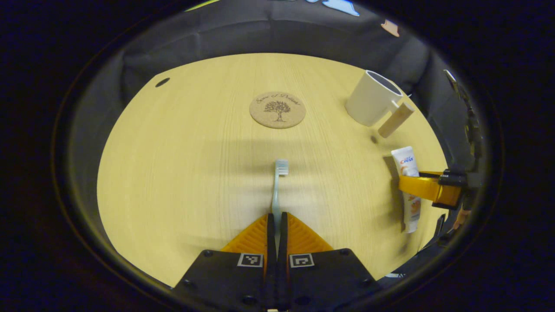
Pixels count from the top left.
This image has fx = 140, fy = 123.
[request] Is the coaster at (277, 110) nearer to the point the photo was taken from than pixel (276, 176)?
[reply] no
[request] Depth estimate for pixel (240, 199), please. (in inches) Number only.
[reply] 6.4
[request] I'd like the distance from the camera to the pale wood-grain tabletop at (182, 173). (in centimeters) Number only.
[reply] 16.8
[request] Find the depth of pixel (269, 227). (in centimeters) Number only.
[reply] 11.3
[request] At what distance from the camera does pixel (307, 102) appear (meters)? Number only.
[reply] 0.248
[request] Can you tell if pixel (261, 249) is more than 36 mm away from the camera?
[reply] yes
